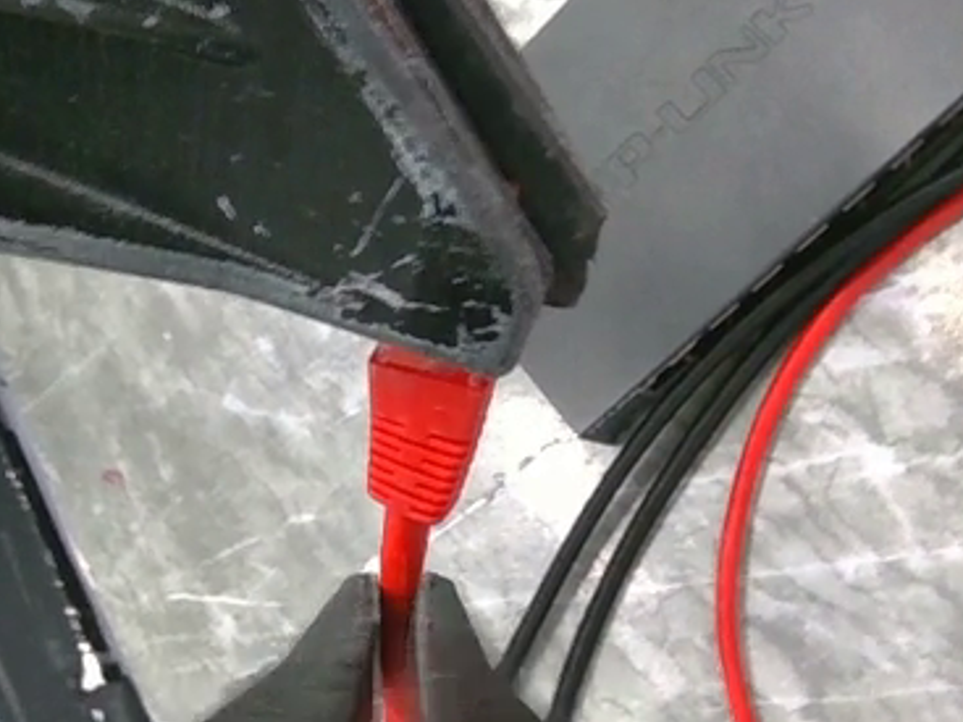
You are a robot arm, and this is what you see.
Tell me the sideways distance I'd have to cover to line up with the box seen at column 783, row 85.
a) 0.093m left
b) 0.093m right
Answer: b) 0.093m right
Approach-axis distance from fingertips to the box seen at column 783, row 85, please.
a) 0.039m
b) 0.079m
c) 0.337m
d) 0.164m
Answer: d) 0.164m
